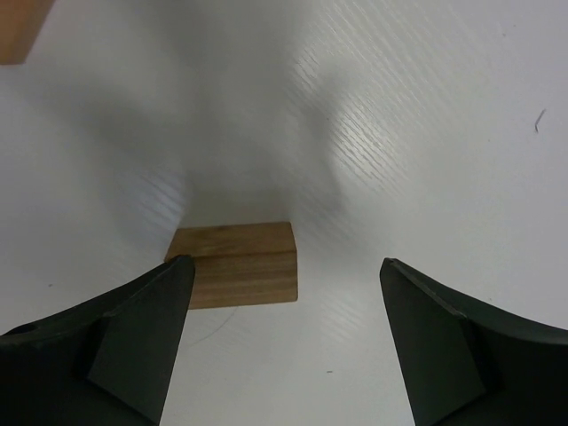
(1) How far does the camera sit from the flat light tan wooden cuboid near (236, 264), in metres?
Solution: 0.155
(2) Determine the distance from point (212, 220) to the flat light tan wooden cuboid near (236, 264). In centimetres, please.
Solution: 3.3
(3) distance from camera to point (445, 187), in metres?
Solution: 0.182
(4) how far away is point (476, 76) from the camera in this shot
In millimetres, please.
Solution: 158
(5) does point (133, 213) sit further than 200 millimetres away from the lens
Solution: No.
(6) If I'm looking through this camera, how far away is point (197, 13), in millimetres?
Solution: 136
